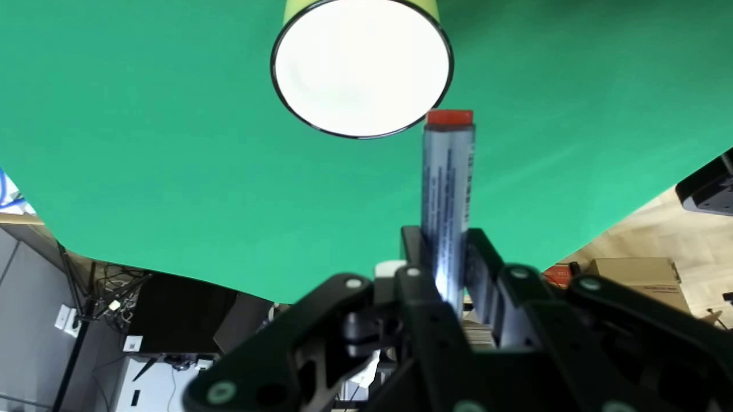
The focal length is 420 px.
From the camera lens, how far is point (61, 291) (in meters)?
2.223

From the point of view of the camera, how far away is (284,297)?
2.350 ft

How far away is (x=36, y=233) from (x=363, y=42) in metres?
2.448

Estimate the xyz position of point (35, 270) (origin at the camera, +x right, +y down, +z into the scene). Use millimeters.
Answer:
(-1593, 310, 2045)

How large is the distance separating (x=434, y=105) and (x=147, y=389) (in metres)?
2.637

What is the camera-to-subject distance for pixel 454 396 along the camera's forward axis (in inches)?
2.85

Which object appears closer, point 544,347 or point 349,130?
point 544,347

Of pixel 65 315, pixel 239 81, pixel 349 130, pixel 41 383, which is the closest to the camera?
pixel 349 130

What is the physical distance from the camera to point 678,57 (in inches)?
12.32

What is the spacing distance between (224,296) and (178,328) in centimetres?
26.2

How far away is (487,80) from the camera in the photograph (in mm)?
330

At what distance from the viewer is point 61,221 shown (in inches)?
20.30

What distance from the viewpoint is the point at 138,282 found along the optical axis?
2.213 m

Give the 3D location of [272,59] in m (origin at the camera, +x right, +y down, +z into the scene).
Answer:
(-0.047, -0.073, 0.212)

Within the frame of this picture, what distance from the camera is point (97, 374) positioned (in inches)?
92.40

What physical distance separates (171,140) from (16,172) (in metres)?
0.183

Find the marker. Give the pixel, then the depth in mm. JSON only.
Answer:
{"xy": [447, 189], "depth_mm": 148}

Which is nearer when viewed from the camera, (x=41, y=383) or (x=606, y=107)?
(x=606, y=107)
